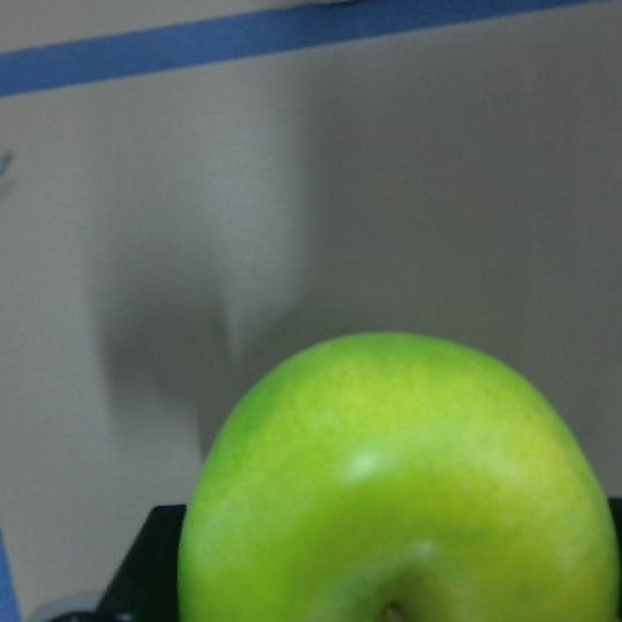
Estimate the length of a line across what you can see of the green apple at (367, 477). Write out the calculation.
Physical size ≈ 7.9 cm
Endpoints: (201, 477), (594, 477)
Size in pixels = 594 - 201 = 393 px
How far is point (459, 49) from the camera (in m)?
0.160
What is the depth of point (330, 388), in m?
0.137
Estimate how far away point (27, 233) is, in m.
0.171
